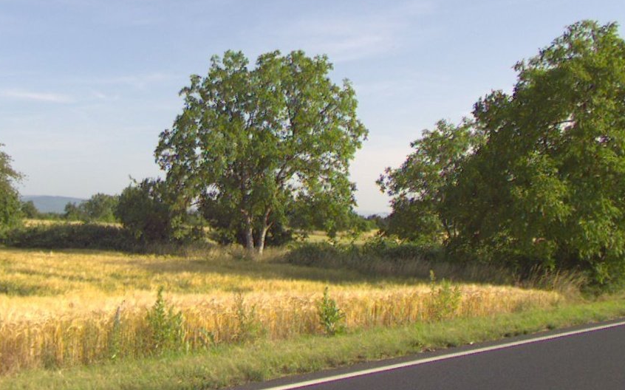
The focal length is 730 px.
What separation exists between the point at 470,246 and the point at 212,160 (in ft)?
41.2

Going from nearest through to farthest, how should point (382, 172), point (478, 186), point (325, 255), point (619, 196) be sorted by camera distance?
point (619, 196)
point (478, 186)
point (325, 255)
point (382, 172)

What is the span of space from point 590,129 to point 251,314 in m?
18.1

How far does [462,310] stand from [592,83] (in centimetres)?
1059

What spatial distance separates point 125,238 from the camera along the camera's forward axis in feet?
134

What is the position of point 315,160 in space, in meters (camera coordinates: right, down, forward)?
(0.01, -1.64, 37.94)

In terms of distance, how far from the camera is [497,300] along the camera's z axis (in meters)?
19.4

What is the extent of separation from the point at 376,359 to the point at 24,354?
457 centimetres

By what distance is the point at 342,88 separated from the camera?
40.5 meters

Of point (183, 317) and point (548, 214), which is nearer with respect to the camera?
point (183, 317)

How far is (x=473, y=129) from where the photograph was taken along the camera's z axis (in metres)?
44.5

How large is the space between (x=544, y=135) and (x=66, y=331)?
22.2m

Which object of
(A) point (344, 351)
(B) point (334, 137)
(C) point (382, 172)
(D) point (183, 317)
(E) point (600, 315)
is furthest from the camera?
(C) point (382, 172)

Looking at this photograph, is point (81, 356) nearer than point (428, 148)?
Yes

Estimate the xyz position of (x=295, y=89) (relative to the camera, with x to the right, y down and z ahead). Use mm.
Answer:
(-1032, -5656, 41941)

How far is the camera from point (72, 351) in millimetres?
9752

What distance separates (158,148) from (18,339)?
96.3 feet

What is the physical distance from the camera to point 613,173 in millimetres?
25678

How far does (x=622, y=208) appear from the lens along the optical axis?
83.6 feet

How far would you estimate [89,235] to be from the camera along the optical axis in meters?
40.9

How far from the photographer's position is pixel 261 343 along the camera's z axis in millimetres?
10407

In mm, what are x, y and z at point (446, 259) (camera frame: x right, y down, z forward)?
(5959, 2896, 35613)

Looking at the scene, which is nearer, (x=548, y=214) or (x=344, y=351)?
(x=344, y=351)
